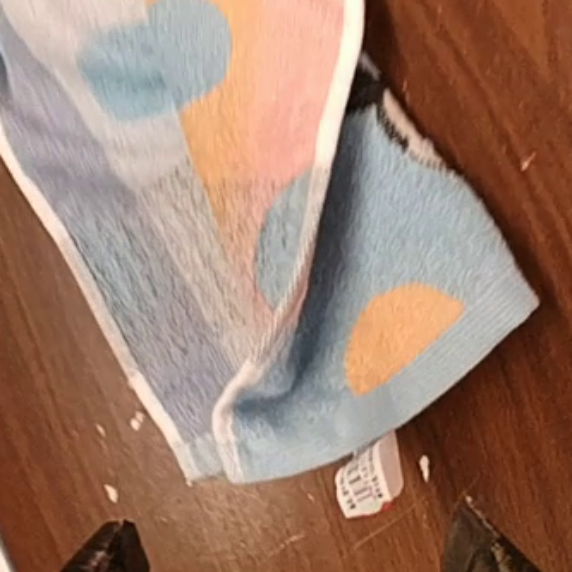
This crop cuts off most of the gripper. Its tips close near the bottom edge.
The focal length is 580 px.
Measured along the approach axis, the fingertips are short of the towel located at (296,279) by 7.7 centimeters.
